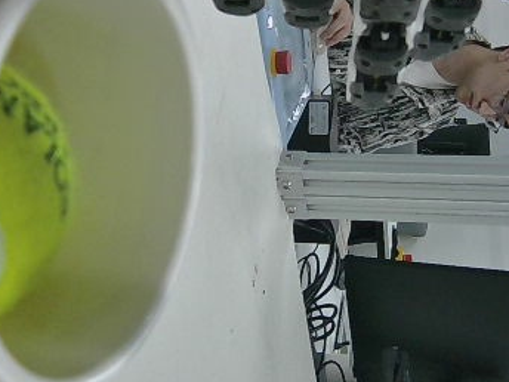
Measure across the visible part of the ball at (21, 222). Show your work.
Actual size ≈ 6.3 cm
Edge pixels: (17, 303), (28, 82)
Size in the image = √((28 - 17)² + (303 - 82)²) = 221 px
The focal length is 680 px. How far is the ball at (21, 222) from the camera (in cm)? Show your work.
Distance from the camera = focal length · actual size / size in the image = 680 · 6.3 / 221 = 19.4 cm
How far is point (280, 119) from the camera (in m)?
0.791
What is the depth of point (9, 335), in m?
0.183
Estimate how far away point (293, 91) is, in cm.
87.2
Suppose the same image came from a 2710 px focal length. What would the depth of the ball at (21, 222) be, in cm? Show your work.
Distance from the camera = focal length · actual size / size in the image = 2710 · 6.3 / 221 = 77.3 cm
